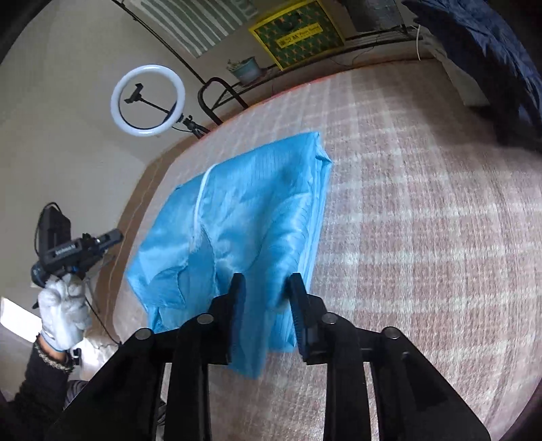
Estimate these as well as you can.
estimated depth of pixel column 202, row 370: 0.053 m
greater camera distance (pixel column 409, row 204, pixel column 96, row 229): pixel column 96, row 229
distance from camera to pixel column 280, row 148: 0.218 m
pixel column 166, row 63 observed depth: 1.137 m
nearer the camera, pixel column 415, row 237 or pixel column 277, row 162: pixel column 415, row 237
